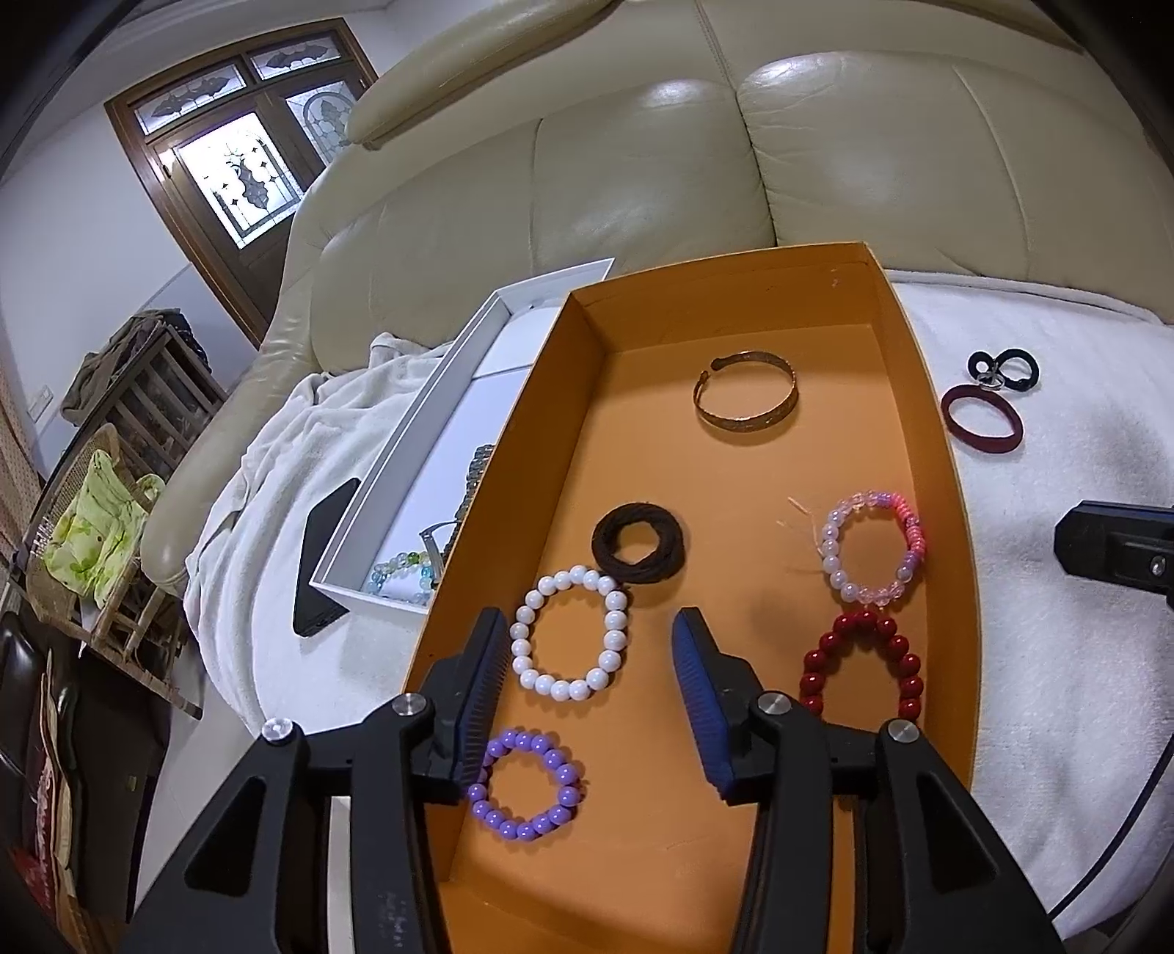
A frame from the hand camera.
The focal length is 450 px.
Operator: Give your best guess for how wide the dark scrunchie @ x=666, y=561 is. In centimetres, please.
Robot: Probably around 4.3 cm.
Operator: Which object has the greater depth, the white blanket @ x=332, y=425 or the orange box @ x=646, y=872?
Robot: Looks like the white blanket.
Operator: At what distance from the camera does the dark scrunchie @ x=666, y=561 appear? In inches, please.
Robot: Close to 7.6 in.
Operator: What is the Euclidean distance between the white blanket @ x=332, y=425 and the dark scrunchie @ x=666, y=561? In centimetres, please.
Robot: Somewhere around 42.0 cm.
